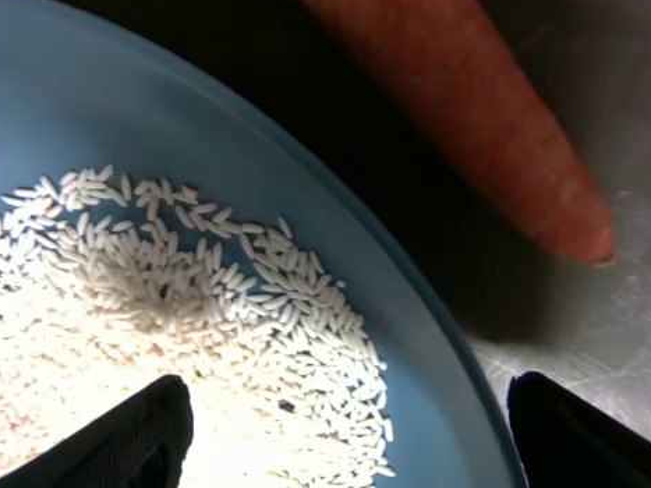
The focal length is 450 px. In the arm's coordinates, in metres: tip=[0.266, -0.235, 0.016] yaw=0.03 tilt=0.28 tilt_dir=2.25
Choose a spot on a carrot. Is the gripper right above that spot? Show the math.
Carrot: pixel (418, 34)
Where the gripper would land: (356, 355)
Gap right in the picture ≈ 0.012 m
Gap up in the picture ≈ 0.072 m
Picture right, in the arm's axes = (cos(yaw), sin(yaw)) = (cos(0.03), sin(0.03)) = (1.000, 0.030)
Picture up, in the arm's axes = (-sin(yaw), cos(yaw)) = (-0.030, 1.000)
Move = gap right * picture right + gap up * picture up = 0.012 * (1.000, 0.030) + 0.072 * (-0.030, 1.000) = (0.010, 0.072) m
Goal = tip + move = (0.266, -0.235) + (0.010, 0.072) = (0.276, -0.163) m
Length of the move = sqrt(0.010^2 + 0.072^2) = 0.073 m
Lined up (within 0.02 m)? 0.073 >= 0.02, so no
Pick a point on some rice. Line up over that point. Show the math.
Rice: pixel (87, 307)
Where the gripper would land: (356, 355)
Gap right in the picture ≈ -0.075 m
Gap up in the picture ≈ 0.007 m
Picture right, in the arm's axes = (cos(yaw), sin(yaw)) = (cos(0.03), sin(0.03)) = (1.000, 0.030)
Picture up, in the arm's axes = (-sin(yaw), cos(yaw)) = (-0.030, 1.000)
Move = gap right * picture right + gap up * picture up = -0.075 * (1.000, 0.030) + 0.007 * (-0.030, 1.000) = (-0.075, 0.005) m
Goal = tip + move = (0.266, -0.235) + (-0.075, 0.005) = (0.191, -0.230) m
Length of the move = sqrt((-0.075)^2 + 0.005^2) = 0.075 m
Already lined up (within 0.02 m)? 0.075 >= 0.02, so no
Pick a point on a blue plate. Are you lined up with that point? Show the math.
Blue plate: pixel (41, 95)
Where the gripper would land: (356, 355)
Gap right in the picture ≈ -0.070 m
Gap up in the picture ≈ 0.062 m
Picture right, in the arm's axes = (cos(yaw), sin(yaw)) = (cos(0.03), sin(0.03)) = (1.000, 0.030)
Picture up, in the arm's axes = (-sin(yaw), cos(yaw)) = (-0.030, 1.000)
Move = gap right * picture right + gap up * picture up = -0.070 * (1.000, 0.030) + 0.062 * (-0.030, 1.000) = (-0.072, 0.060) m
Goal = tip + move = (0.266, -0.235) + (-0.072, 0.060) = (0.194, -0.175) m
Length of the move = sqrt((-0.072)^2 + 0.060^2) = 0.094 m
Lined up (within 0.02 m)? 0.094 >= 0.02, so no
